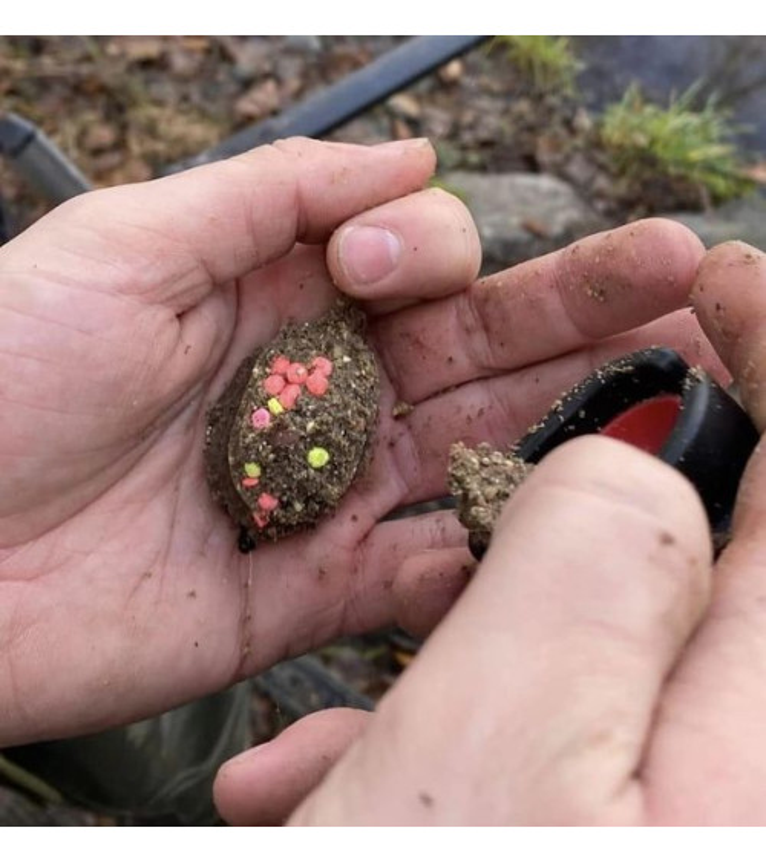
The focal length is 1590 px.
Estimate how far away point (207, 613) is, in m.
0.32
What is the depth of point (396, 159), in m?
0.32
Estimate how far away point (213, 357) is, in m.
0.33
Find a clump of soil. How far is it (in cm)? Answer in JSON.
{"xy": [294, 426], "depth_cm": 31.6}
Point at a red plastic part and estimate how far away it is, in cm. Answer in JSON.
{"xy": [647, 423], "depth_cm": 29.8}
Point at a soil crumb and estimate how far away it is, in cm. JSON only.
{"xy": [483, 487], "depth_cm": 28.0}
